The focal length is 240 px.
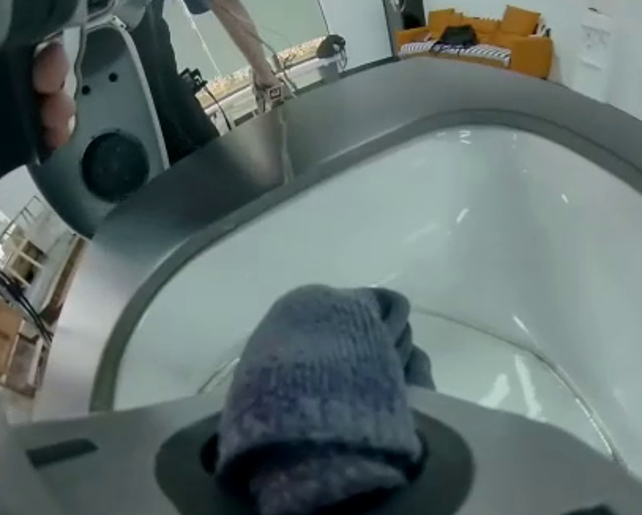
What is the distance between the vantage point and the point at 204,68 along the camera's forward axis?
95.70 inches

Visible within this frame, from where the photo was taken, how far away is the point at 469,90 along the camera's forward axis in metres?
0.165

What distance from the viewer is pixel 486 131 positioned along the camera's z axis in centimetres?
14.8

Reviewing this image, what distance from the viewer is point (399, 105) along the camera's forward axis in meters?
0.176

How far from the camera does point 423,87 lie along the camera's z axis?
0.612 feet

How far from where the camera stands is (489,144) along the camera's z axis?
0.152 m

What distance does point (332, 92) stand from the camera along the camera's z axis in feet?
0.795

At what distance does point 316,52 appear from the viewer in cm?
279.4

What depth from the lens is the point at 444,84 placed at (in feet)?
0.599
